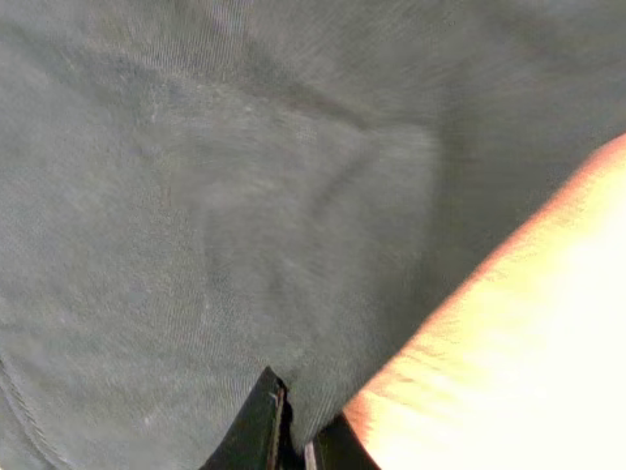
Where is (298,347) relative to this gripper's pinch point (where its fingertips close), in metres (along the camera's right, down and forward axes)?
(-0.002, 0.017, 0.095)

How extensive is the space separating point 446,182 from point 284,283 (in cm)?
8.2

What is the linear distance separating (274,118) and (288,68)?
0.022m

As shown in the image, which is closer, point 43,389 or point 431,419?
point 431,419

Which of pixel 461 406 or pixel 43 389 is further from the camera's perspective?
pixel 43 389

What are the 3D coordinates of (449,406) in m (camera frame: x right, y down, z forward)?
(0.060, 0.076, 0.189)

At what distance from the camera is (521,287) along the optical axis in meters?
0.179

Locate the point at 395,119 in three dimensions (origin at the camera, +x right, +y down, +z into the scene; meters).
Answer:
(0.035, -0.049, 0.180)

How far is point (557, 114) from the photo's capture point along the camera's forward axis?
170 millimetres

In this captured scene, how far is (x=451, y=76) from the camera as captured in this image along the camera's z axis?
0.572 feet

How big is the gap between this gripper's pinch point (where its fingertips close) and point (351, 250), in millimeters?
97

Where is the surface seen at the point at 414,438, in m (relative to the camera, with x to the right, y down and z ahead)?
(0.046, 0.092, 0.193)

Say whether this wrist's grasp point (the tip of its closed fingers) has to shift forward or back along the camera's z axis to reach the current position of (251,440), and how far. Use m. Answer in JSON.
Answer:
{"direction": "back", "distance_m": 0.033}

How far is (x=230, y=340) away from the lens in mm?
193

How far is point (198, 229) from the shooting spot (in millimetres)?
194

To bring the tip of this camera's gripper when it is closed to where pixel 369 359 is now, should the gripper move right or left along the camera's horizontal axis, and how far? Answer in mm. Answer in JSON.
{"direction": "right", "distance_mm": 30}

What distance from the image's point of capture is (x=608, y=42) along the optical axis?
6.37 inches

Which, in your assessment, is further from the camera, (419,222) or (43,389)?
(43,389)

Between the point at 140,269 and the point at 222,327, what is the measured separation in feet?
0.163

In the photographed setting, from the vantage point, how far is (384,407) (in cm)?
19.4

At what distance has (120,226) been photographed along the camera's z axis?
20.3 centimetres

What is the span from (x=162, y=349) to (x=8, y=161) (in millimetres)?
126

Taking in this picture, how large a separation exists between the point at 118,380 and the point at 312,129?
153mm

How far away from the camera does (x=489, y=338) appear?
183 millimetres

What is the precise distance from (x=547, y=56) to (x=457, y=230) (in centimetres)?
7.5
